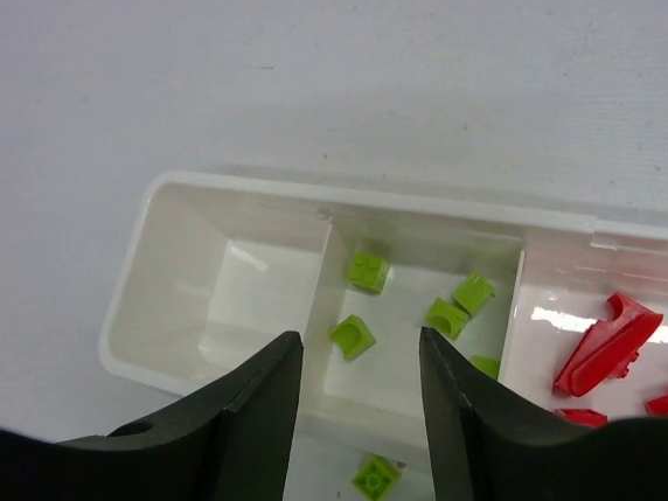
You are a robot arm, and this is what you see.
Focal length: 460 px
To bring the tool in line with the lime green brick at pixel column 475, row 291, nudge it right.
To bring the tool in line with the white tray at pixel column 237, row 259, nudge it left.
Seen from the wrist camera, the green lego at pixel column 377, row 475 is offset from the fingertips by 6 mm right.
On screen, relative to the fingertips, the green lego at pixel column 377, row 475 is lower.
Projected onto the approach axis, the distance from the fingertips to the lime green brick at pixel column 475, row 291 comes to 49 mm.
